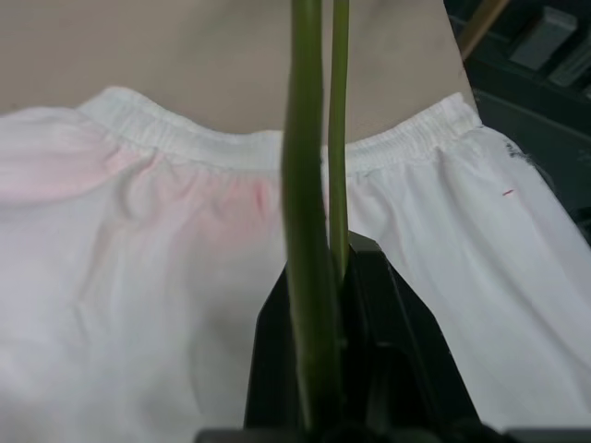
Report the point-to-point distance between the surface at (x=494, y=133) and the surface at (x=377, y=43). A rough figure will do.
123 millimeters
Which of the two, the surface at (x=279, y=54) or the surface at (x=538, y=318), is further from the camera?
the surface at (x=279, y=54)
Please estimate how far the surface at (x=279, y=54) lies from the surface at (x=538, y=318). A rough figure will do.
239 millimeters
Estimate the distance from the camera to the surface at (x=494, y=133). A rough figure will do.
220 millimeters
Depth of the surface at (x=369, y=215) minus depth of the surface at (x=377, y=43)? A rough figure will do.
-85 millimeters
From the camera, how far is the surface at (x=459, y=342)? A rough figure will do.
187 millimeters
